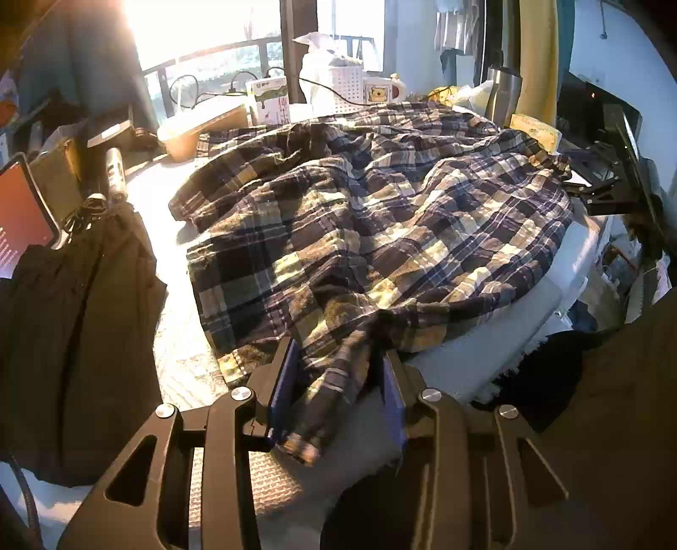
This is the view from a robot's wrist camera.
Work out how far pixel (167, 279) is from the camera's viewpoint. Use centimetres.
It's 15.5 centimeters away.

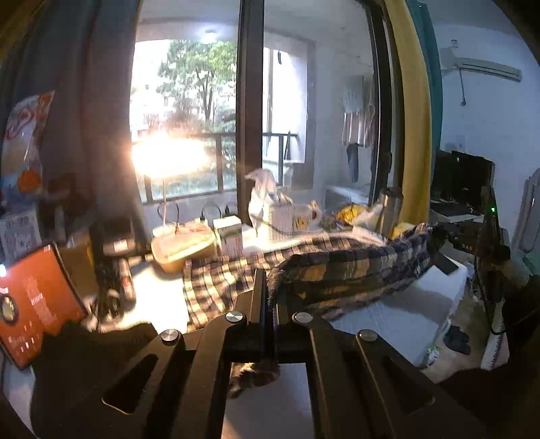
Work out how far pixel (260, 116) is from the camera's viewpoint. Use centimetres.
It's 60.7 centimeters away.

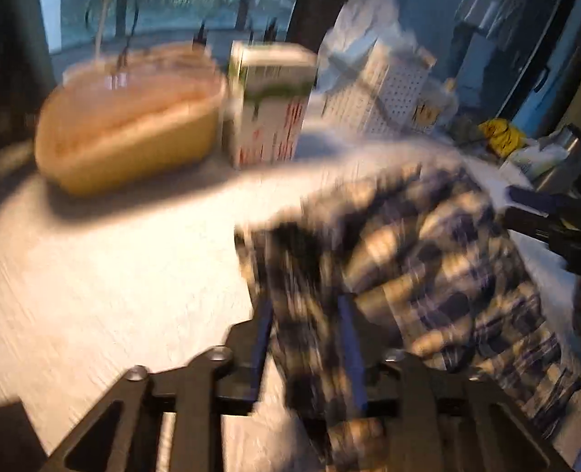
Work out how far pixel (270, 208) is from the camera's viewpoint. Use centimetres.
It's 22.7 centimeters away.

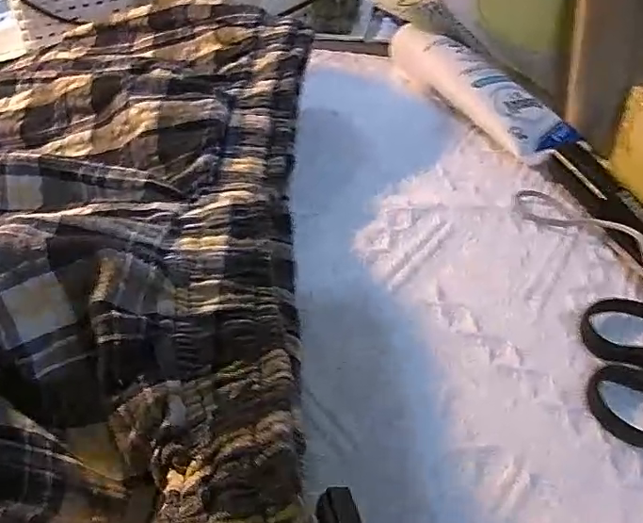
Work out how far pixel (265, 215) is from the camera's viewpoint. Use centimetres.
It's 17.6 centimeters away.

